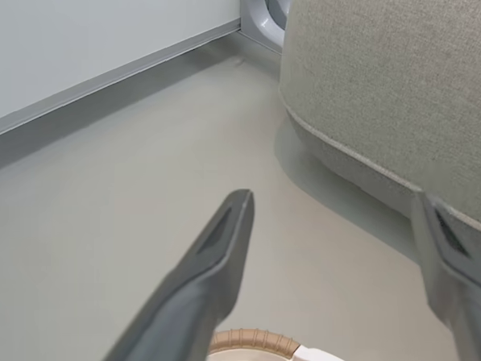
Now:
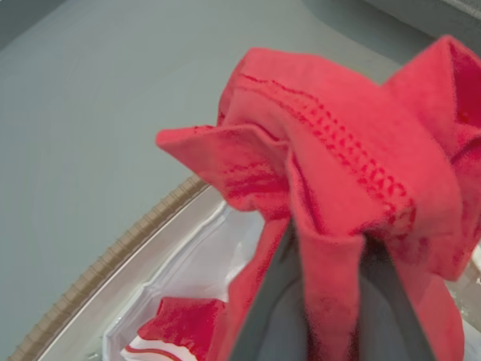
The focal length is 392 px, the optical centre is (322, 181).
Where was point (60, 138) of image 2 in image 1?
[14, 282]
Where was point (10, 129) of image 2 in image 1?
out of view
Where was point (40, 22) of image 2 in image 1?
[22, 160]
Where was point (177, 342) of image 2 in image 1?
out of view
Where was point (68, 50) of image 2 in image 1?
[44, 190]
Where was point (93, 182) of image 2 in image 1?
[39, 336]
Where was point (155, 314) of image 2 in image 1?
out of view
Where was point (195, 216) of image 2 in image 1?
out of view
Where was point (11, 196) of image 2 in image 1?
out of view
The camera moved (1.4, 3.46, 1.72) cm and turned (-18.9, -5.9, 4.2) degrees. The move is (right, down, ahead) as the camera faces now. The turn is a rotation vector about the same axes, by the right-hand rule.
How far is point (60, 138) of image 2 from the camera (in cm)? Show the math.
Same point in image 1: (14, 282)
Lens distortion: too large to triangulate
Depth by eye ≈ 40.8 cm
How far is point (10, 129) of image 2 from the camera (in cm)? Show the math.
Same point in image 1: out of view, so can't triangulate
Depth by eye ≈ 40.9 cm
